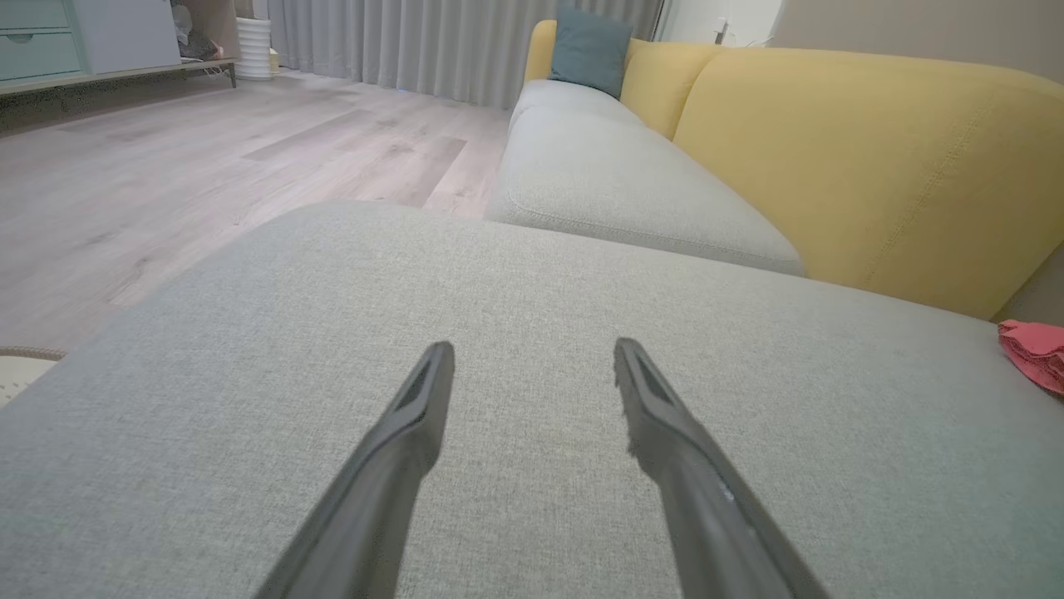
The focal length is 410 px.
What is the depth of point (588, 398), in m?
0.254
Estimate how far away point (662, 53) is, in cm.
187.7
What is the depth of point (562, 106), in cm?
150.4
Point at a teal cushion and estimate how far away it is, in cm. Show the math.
Position in the image: (593, 38)
Edges: (554, 45), (624, 58)
Size in pixels = sqrt((624 - 554)^2 + (58 - 45)^2) = 71 px
True size ≈ 43.6 cm
Distance from the camera = focal length * true size / size in pixels = 410 * 43.6 / 71 = 251.8 cm
